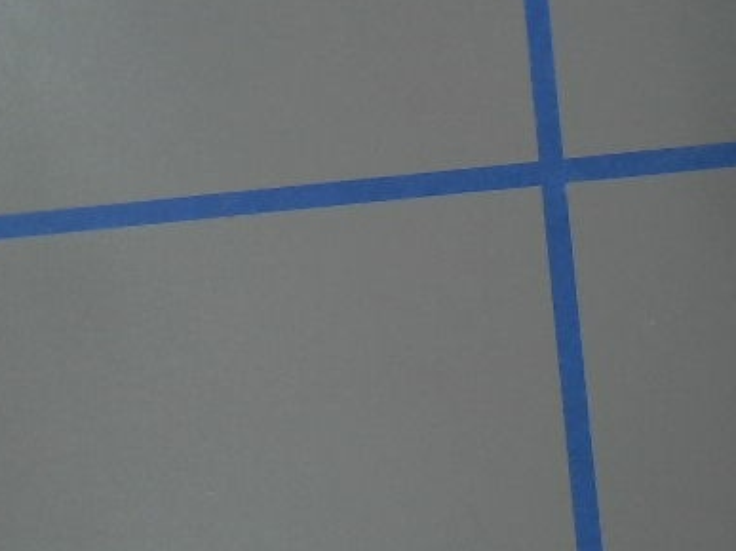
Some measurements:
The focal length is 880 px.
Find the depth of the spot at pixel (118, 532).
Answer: 0.377 m
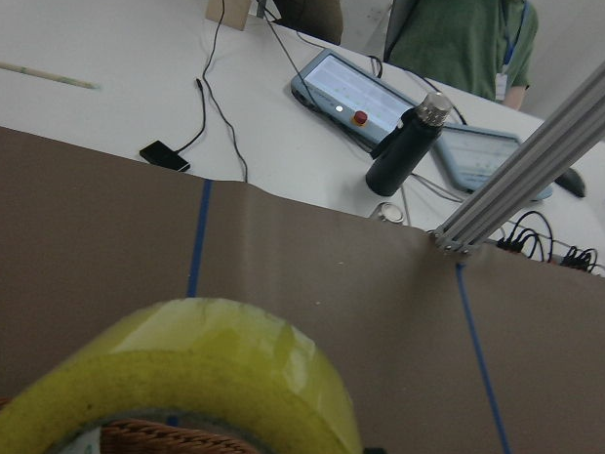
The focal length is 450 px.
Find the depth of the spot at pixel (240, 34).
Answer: 0.992 m
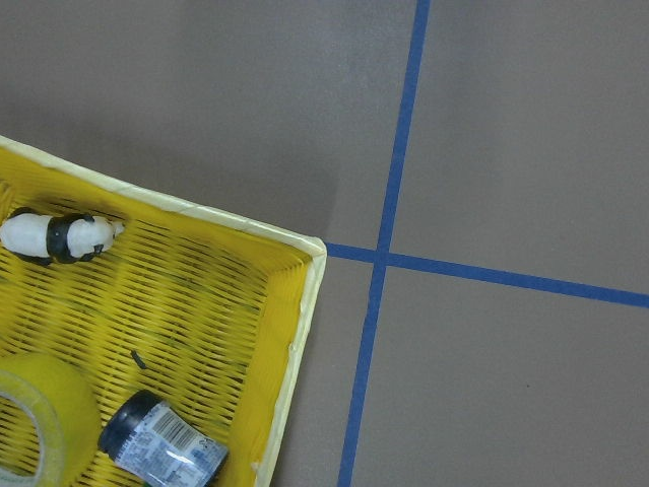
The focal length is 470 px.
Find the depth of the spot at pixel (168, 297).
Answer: 0.357 m
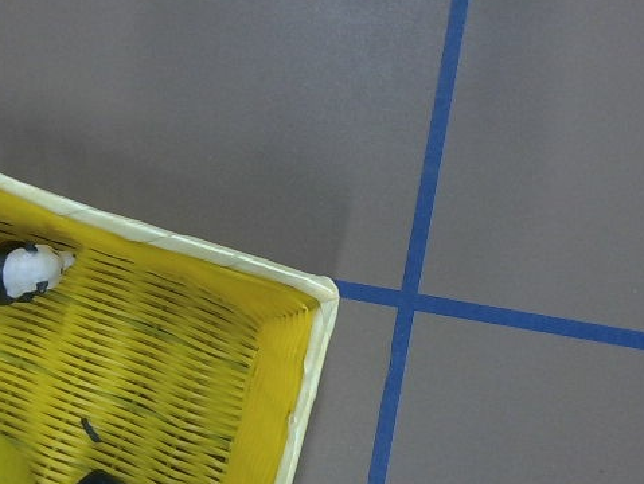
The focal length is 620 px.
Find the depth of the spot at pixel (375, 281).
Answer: 0.367 m
